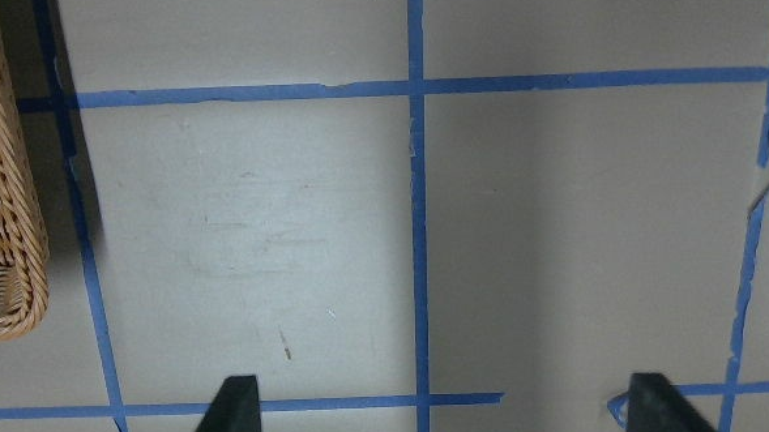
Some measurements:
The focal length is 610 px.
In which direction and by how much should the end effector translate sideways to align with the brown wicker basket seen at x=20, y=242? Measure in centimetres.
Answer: left by 24.8 cm
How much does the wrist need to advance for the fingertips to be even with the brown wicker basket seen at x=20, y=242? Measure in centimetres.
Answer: ~21.1 cm
